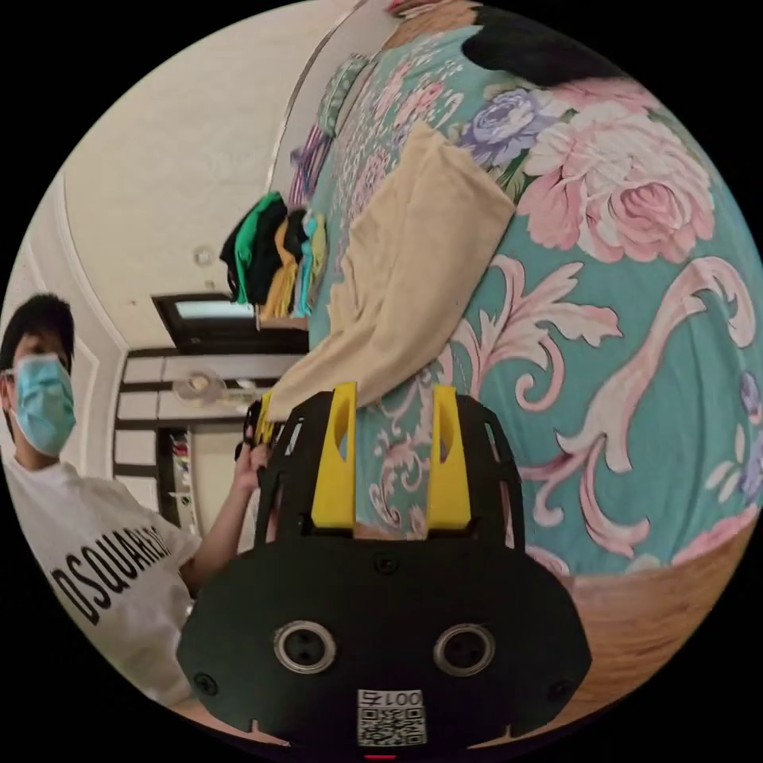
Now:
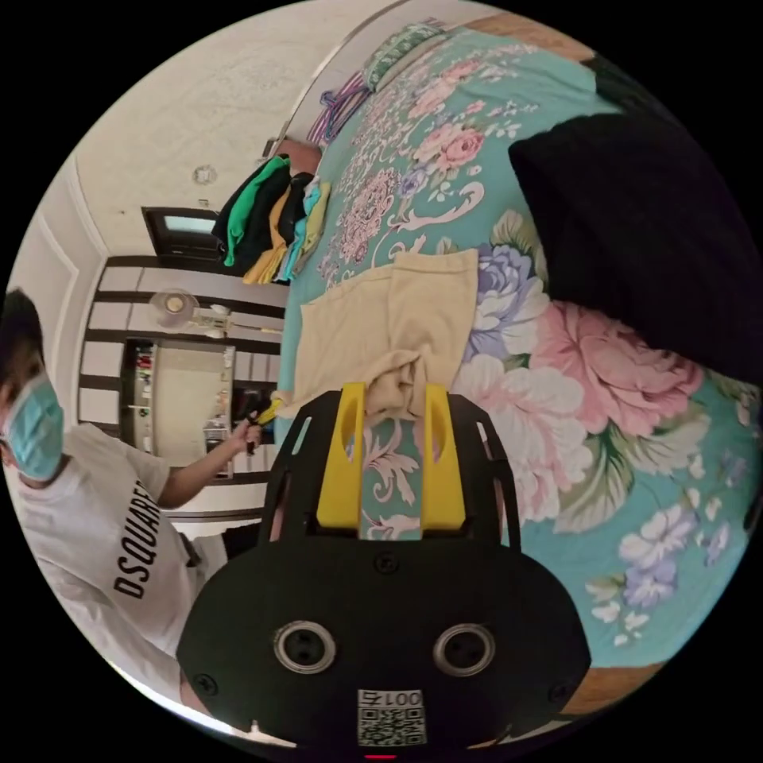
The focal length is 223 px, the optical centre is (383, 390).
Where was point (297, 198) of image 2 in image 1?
[296, 227]
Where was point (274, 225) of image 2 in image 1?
[280, 244]
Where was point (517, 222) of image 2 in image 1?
[496, 84]
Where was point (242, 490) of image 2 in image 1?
hidden
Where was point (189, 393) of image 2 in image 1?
[230, 475]
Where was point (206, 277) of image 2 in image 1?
[228, 359]
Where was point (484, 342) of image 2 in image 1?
[536, 126]
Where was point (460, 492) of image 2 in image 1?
on the gripper
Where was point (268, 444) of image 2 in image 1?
hidden
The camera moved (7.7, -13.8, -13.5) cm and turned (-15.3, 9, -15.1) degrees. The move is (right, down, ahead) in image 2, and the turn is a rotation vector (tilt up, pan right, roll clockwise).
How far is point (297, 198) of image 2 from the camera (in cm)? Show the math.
In image 1: (296, 227)
Lens distortion: too large to triangulate
Estimated depth ≈ 51.0 cm
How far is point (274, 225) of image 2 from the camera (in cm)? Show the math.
In image 1: (280, 244)
Lens distortion: too large to triangulate
Estimated depth ≈ 47.3 cm
